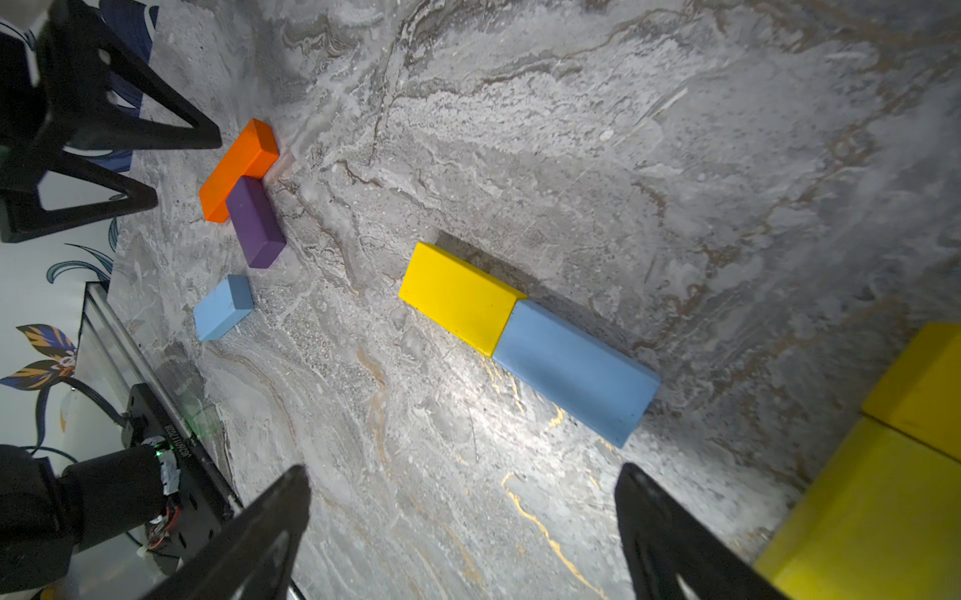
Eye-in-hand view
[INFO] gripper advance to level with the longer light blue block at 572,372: 4.4 centimetres
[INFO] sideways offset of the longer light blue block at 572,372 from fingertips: right by 4.1 centimetres
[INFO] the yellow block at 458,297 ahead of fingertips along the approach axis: 7.9 centimetres
